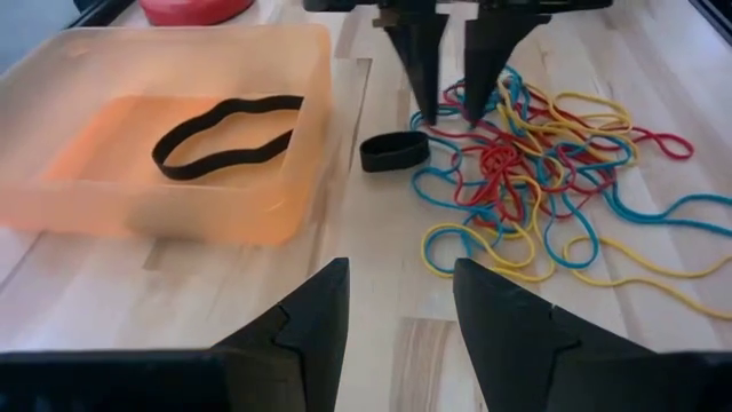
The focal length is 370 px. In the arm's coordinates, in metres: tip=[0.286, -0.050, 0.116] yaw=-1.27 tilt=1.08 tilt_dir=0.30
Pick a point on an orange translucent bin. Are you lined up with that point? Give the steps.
Orange translucent bin: at (110, 84)
Spot straight below the gripper: (390, 390)
Gap right in the image ≈ -0.269 m
Gap up in the image ≈ 0.275 m
Image right, in the arm's axes = (cos(yaw), sin(yaw)) = (cos(-1.27), sin(-1.27)) = (0.296, -0.955)
Image up, in the arm's axes = (-sin(yaw), cos(yaw)) = (0.955, 0.296)
Move = gap right * image right + gap up * image up = -0.269 * (0.296, -0.955) + 0.275 * (0.955, 0.296) = (0.183, 0.338) m
New position = tip + move = (0.286, -0.050) + (0.183, 0.338) = (0.469, 0.288) m
Distance to move = sqrt(0.183^2 + 0.338^2) = 0.384 m
Lined up (within 0.02 m)? 0.384 >= 0.02, so no
